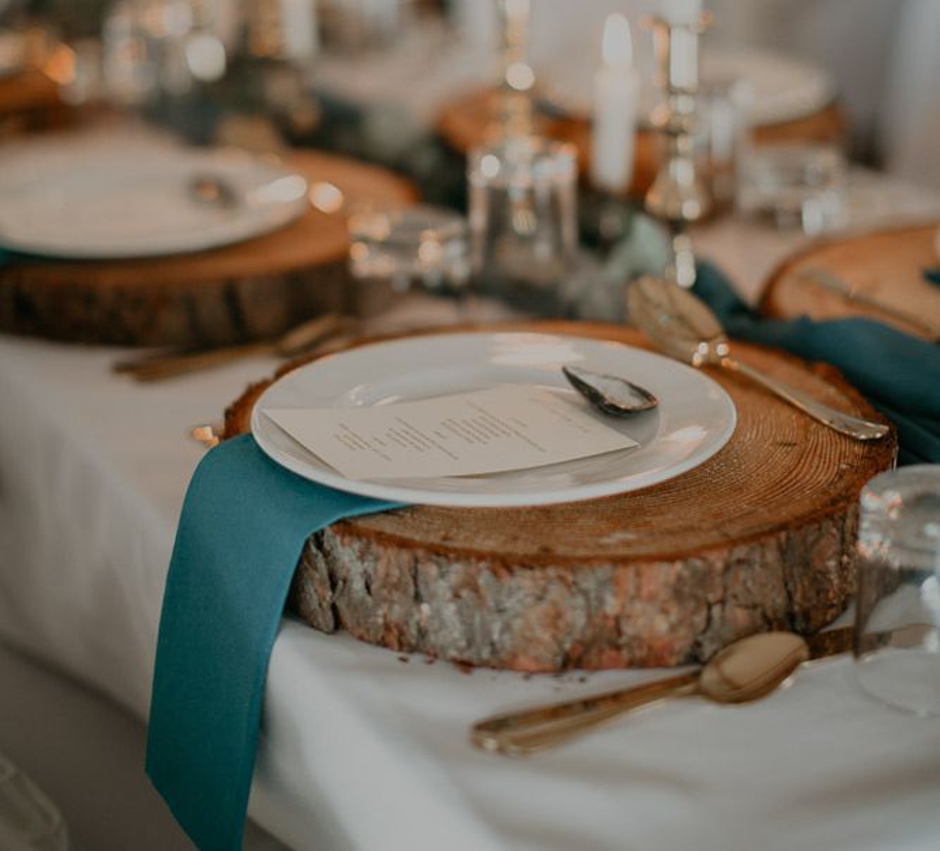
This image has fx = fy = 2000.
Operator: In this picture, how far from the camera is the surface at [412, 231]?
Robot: around 137.8 cm
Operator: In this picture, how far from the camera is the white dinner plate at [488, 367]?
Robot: around 112.1 cm
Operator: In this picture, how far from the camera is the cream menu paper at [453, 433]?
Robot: around 100.9 cm
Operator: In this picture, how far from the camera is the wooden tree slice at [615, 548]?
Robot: around 92.3 cm
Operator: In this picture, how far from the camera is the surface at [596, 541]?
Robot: around 93.0 cm
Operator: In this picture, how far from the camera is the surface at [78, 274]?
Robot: around 137.5 cm
